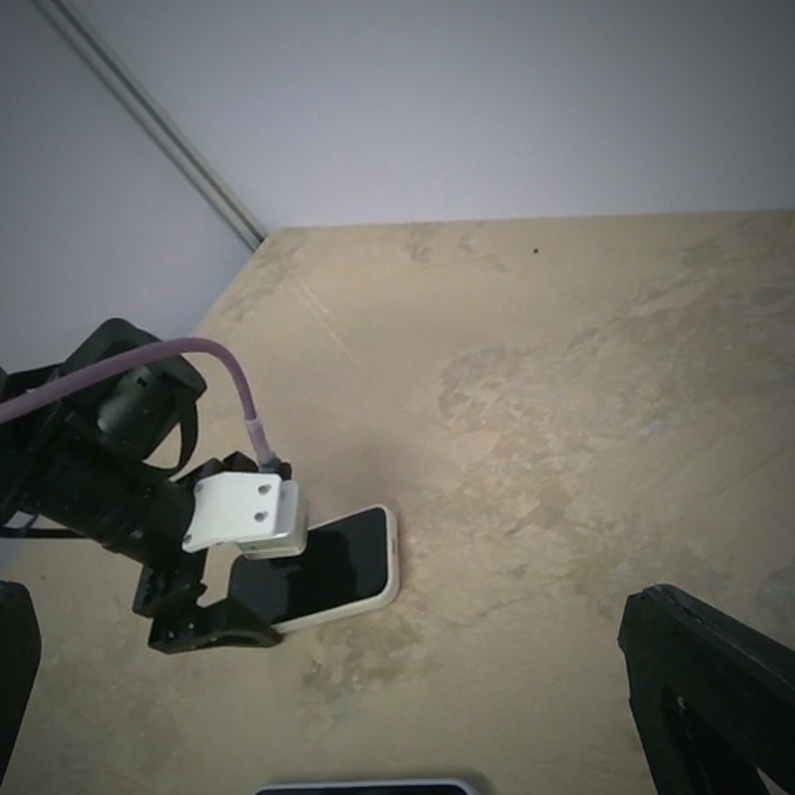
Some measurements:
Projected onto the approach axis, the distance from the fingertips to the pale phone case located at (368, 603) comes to 0.253 m.
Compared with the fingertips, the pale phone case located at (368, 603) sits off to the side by 0.025 m to the right.
